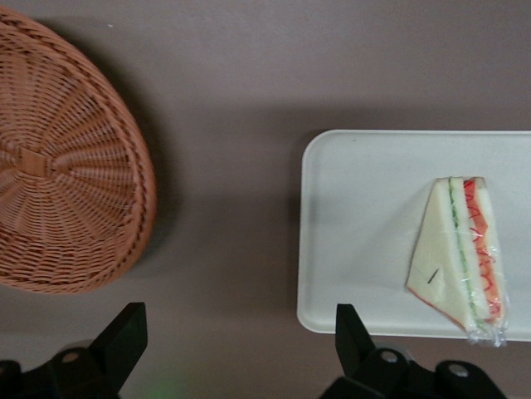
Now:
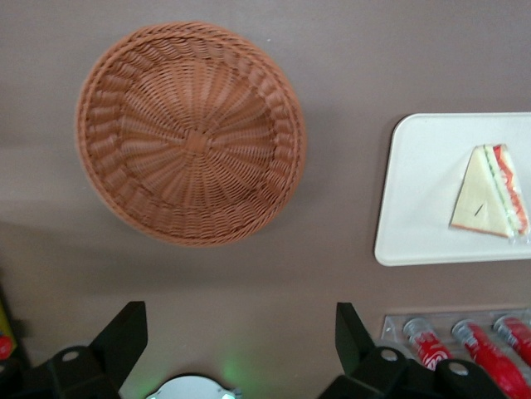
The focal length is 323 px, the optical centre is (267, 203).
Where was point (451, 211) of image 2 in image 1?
[407, 268]
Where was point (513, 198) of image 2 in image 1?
[483, 265]
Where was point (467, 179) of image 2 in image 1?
[424, 226]
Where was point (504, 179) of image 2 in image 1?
[473, 234]
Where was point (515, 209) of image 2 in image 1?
[484, 283]
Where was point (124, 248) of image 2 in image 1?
out of view
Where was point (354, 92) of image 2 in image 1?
[240, 98]
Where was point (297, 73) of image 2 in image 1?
[155, 71]
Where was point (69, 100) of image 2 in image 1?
out of view
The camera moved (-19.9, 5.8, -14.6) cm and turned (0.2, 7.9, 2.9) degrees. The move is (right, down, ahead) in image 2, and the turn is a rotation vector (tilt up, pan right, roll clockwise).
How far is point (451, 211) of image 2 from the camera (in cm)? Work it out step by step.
In image 1: (407, 268)
Lens distortion: small
Without the rotation = (407, 268) rotated by (-0.2, -7.9, -2.9) degrees = (360, 260)
Parallax in x = 360 - 451 = -91 px
Pixels from centre = 360 - 267 = 93 px
Depth = (focal length * move right - pixels from centre * move ahead) / parallax = (323 * (-19.9) - 93 * (-14.6)) / (-91) = (-6427.7 - (-1357.8)) / (-91) = -5069.9 / (-91) = 55.7 cm
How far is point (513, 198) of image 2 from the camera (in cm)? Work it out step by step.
In image 1: (483, 265)
Lens distortion: small
Without the rotation = (483, 265) rotated by (-0.2, -7.9, -2.9) degrees = (426, 252)
Parallax in x = 426 - 513 = -87 px
Pixels from centre = 426 - 267 = 159 px
Depth = (focal length * move right - pixels from centre * move ahead) / parallax = (323 * (-19.9) - 159 * (-14.6)) / (-87) = (-6427.7 - (-2321.4)) / (-87) = -4106.3 / (-87) = 47.2 cm
